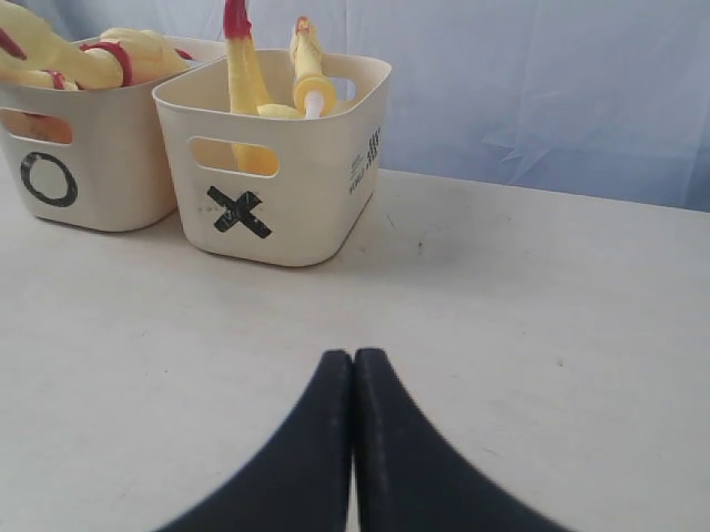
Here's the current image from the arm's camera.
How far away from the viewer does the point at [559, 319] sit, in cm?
44.8 cm
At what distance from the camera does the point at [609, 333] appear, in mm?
435 mm
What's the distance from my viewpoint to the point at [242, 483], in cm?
6.9 cm
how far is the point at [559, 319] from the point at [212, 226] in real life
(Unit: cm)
30.5 cm
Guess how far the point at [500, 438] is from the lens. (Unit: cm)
34.2 cm
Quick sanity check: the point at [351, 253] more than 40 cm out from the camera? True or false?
true
